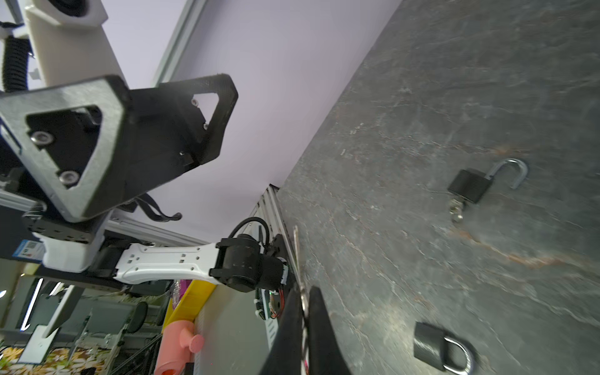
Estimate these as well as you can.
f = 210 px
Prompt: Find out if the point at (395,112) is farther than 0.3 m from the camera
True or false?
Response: True.

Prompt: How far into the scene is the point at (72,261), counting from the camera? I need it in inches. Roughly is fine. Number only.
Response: 10

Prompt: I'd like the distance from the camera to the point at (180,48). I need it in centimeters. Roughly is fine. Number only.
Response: 47

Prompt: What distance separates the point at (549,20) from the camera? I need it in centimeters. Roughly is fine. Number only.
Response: 25

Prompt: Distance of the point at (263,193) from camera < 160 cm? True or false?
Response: True.

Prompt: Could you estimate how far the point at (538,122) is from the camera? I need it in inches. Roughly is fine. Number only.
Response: 9

